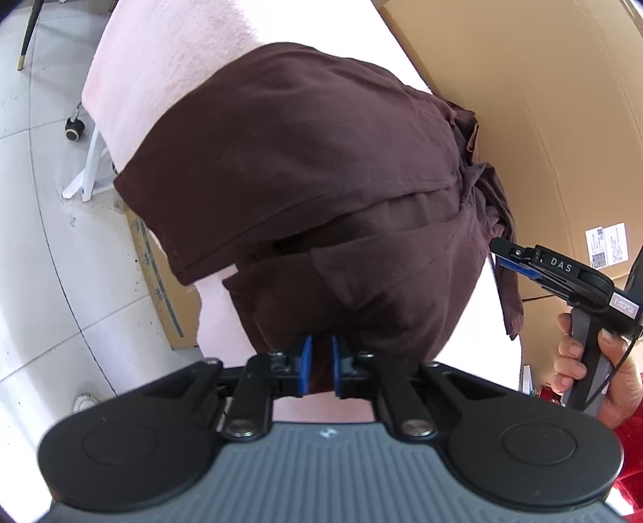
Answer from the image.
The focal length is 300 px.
| closest to lens, point (381, 240) or point (432, 64) | point (381, 240) |
| lens-to-point (421, 281) distance (inches) | 6.8 |
| point (177, 51) z-depth (inches) | 6.7 |
| which farther point (249, 34) vs point (78, 192) | point (78, 192) |
